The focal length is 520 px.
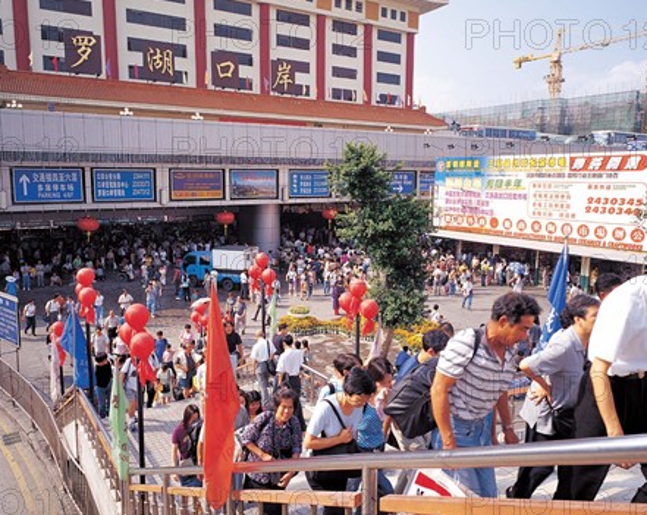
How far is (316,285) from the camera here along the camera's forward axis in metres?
24.5

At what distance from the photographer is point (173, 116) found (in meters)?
32.7

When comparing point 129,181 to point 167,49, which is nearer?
point 129,181

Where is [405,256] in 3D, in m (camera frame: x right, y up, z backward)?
(1.99, 0.04, -12.55)

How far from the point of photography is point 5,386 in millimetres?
11982

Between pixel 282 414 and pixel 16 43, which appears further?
pixel 16 43

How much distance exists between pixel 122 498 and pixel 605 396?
5970 mm

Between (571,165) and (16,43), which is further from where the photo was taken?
(16,43)

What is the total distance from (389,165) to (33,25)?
23.5 meters

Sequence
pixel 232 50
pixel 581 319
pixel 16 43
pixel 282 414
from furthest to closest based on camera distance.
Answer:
pixel 232 50, pixel 16 43, pixel 282 414, pixel 581 319

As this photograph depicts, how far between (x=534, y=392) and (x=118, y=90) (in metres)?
31.1

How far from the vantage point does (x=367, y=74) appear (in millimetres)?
45003

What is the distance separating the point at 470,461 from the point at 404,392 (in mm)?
1308

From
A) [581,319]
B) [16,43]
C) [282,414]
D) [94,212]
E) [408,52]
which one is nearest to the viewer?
[581,319]

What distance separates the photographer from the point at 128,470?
6.14 metres

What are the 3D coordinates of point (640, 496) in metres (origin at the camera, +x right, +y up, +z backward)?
(1.71, -1.29, -2.84)

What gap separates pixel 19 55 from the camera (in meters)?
30.3

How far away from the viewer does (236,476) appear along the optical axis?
4704 mm

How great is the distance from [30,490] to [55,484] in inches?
16.2

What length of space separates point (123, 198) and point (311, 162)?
35.2 feet

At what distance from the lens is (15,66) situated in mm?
30321

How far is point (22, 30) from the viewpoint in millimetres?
30370

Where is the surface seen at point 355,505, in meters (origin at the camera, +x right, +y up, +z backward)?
(0.18, -1.38, -2.91)
